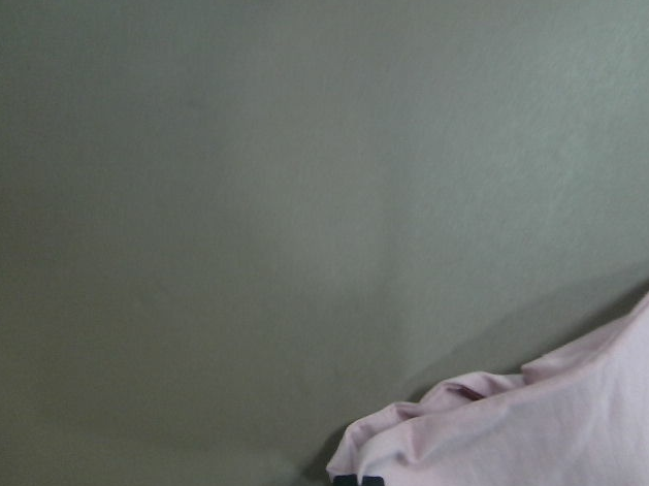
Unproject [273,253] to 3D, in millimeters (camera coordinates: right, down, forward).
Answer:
(-18, 4, 175)

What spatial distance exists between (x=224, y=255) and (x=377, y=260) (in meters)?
0.06

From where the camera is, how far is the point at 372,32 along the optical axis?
188 mm

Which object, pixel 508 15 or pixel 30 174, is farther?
pixel 508 15

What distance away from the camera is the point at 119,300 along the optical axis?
17.3cm

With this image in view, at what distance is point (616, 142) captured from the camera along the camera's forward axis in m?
0.20

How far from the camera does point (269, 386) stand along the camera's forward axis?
0.17 m

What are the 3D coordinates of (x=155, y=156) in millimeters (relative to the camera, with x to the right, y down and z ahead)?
(-63, -32, 178)

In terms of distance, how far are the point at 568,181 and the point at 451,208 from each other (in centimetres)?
5.1

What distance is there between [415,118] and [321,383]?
10.7cm

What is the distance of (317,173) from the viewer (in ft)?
0.59

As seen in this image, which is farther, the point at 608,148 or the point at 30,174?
the point at 608,148

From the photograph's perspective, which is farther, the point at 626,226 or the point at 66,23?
the point at 626,226

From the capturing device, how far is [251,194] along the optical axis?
0.18 metres

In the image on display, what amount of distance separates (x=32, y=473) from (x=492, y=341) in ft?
0.56

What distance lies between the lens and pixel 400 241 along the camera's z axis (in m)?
0.18

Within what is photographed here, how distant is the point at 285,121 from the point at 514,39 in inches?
3.95

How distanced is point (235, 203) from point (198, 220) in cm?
1.5

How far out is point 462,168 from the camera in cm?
18.8

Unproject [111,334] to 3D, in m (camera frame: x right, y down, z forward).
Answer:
(-0.076, 0.033, 0.172)

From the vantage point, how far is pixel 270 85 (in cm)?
18.1
